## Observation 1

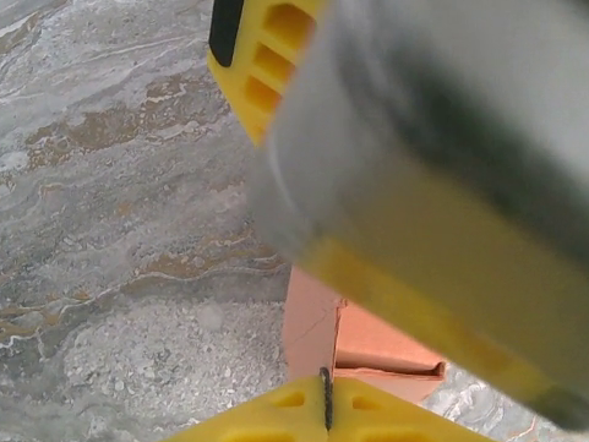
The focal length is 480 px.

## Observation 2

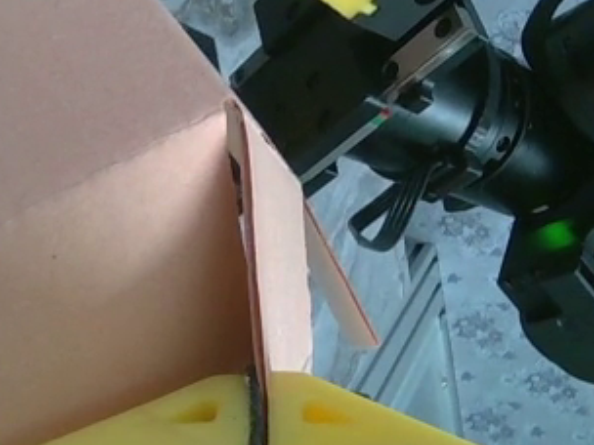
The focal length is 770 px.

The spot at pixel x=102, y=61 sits 0.090 metres from the camera.
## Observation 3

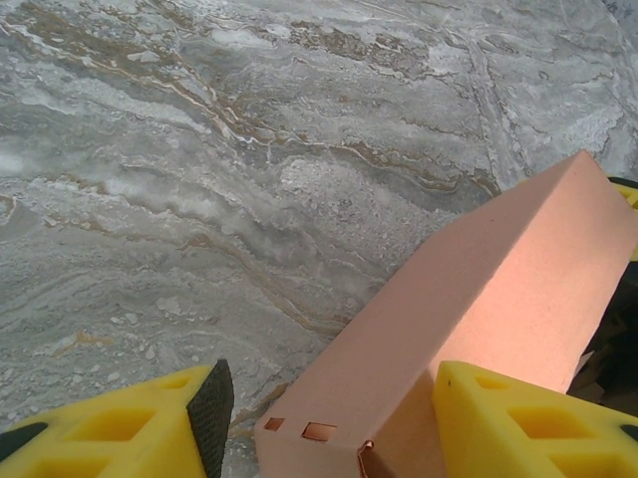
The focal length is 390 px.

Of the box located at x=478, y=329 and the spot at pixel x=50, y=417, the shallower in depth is the spot at pixel x=50, y=417.
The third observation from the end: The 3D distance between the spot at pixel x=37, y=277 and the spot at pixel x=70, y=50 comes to 0.147 metres.
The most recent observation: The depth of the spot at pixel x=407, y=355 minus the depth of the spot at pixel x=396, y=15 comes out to -0.215 metres.
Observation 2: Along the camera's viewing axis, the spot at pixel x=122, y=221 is 0.089 metres out.
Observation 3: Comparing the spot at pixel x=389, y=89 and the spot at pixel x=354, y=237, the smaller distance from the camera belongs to the spot at pixel x=354, y=237.
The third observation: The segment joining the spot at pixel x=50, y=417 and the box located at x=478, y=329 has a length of 0.098 metres.
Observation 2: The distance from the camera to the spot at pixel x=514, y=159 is 0.253 metres.
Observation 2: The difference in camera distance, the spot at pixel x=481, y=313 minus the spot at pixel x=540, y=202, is 0.512 metres.
